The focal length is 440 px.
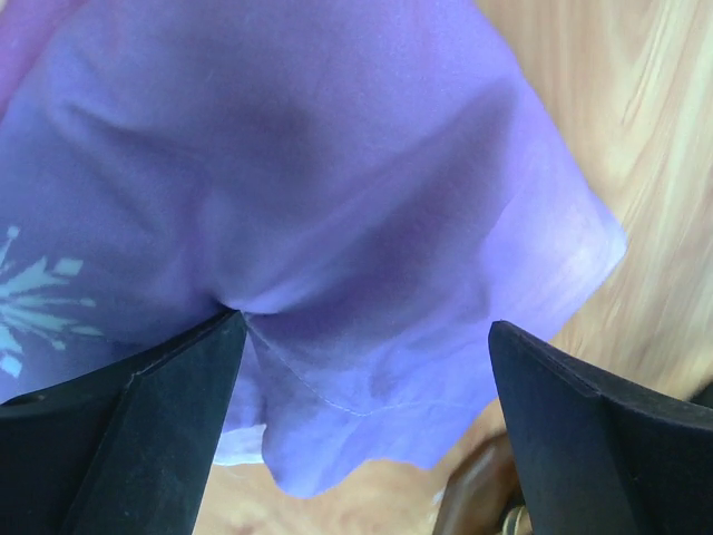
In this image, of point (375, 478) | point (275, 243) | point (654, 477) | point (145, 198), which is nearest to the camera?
point (654, 477)

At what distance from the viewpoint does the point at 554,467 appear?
9.7cm

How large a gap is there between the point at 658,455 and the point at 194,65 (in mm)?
117

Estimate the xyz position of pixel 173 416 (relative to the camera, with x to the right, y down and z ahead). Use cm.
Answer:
(-4.4, 3.3, 10.0)

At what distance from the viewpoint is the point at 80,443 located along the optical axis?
68mm

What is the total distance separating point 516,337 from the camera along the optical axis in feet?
0.41

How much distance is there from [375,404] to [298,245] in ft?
0.30

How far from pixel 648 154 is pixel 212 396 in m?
0.23

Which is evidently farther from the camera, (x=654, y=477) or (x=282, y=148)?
(x=282, y=148)

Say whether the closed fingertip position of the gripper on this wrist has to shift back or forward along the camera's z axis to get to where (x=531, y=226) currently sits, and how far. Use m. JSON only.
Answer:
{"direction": "forward", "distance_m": 0.032}

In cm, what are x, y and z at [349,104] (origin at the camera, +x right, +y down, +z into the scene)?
(-0.4, -4.7, 12.1)

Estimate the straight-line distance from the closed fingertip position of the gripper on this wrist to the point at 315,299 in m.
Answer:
0.02

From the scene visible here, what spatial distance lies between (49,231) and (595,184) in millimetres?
216

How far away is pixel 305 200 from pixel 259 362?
0.214ft

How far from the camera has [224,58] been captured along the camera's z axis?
10.2 cm

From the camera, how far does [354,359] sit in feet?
0.56

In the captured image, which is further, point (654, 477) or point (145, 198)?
point (145, 198)

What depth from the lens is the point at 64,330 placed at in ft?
0.39

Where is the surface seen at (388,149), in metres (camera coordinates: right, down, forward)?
(0.008, -0.037, 0.134)

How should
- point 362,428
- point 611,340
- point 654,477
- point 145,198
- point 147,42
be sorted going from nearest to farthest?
point 654,477 → point 147,42 → point 145,198 → point 362,428 → point 611,340

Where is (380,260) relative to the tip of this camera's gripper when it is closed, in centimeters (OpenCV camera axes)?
(0.7, -2.3, 0.7)

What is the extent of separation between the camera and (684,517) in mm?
61

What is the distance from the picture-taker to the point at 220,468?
206 millimetres

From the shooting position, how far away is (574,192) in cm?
18.5

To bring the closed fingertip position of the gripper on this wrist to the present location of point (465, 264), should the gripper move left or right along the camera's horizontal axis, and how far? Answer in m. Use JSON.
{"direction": "right", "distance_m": 0.041}

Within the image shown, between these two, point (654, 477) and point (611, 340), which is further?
point (611, 340)

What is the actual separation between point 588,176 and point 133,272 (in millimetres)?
193
